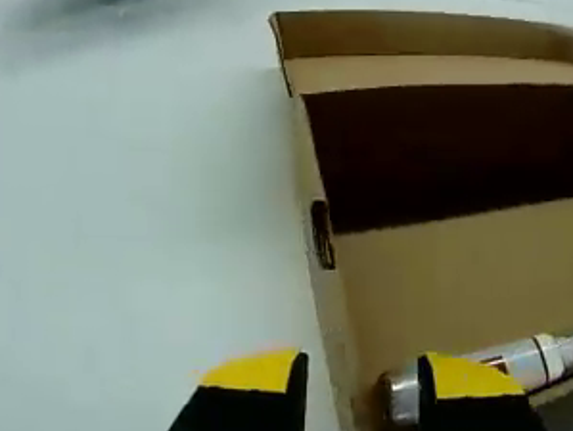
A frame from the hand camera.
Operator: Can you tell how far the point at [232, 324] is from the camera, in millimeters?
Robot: 216 millimeters
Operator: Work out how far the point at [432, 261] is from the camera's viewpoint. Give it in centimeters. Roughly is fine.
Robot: 23 centimeters
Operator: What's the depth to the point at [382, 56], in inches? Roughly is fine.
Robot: 12 inches
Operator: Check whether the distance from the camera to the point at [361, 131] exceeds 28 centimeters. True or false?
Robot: False
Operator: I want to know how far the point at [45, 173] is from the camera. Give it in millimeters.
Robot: 284 millimeters
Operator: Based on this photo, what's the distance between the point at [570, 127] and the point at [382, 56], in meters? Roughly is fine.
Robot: 0.16 meters
